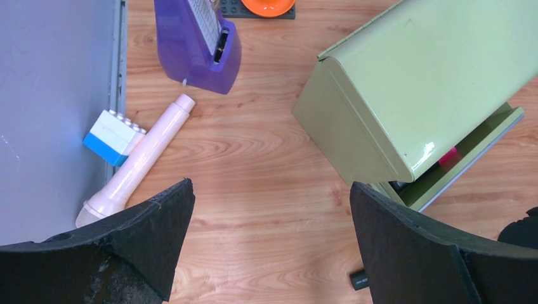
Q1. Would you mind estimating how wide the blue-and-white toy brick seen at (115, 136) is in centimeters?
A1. about 6.8 centimeters

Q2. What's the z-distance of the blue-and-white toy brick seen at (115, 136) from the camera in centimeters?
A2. about 38.2 centimeters

